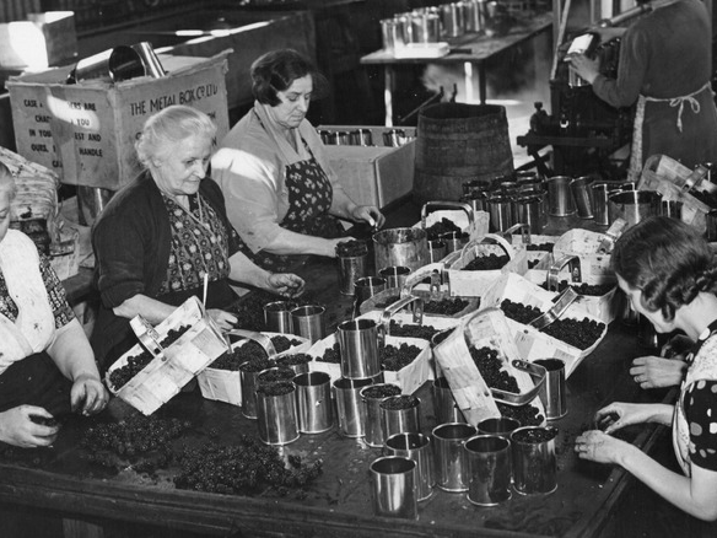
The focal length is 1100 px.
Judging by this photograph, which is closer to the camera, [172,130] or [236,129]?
[172,130]

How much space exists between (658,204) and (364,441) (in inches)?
76.6

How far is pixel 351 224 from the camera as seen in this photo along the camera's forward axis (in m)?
4.88

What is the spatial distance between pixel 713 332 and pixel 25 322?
179 cm

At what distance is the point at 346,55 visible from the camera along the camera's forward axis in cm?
1000

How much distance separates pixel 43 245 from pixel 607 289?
2230 millimetres

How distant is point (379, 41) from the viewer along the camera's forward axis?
1052 centimetres

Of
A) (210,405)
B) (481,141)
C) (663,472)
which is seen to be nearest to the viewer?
(663,472)

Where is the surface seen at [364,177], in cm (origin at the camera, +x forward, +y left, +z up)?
(508, -3, 42)

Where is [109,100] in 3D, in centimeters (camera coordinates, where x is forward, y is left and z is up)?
(451, 101, 69)

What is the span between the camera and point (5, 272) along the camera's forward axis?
2.95 m

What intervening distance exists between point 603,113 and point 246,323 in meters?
3.72

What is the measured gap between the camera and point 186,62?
5337mm

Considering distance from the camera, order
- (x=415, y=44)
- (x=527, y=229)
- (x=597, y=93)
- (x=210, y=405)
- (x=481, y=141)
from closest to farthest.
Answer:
(x=210, y=405)
(x=527, y=229)
(x=481, y=141)
(x=597, y=93)
(x=415, y=44)

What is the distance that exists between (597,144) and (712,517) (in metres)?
4.36

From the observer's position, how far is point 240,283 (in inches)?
150

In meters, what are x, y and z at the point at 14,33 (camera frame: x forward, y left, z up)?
(7.10, 2.20, 1.50)

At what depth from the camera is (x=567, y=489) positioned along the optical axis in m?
2.32

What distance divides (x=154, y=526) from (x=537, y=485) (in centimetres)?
92

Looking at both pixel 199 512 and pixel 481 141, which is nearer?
pixel 199 512

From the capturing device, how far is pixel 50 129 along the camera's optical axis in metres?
4.78

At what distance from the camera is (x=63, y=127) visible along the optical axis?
4.70 meters

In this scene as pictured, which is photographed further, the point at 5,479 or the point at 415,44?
the point at 415,44
